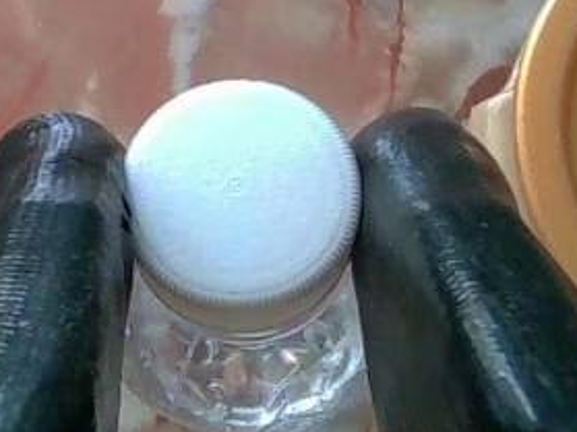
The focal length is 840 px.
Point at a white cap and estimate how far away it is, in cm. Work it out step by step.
Location: (245, 199)
Edge pixels: (243, 81), (243, 331)
Apparent span = 331 − 81 = 250 px
True span ≈ 2.9 cm
Depth = focal length × true span / apparent span = 840 × 2.9 / 250 = 9.7 cm
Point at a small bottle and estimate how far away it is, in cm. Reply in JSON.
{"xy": [245, 333], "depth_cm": 9.5}
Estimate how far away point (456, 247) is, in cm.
7.3
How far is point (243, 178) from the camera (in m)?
0.094
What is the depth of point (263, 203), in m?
0.093
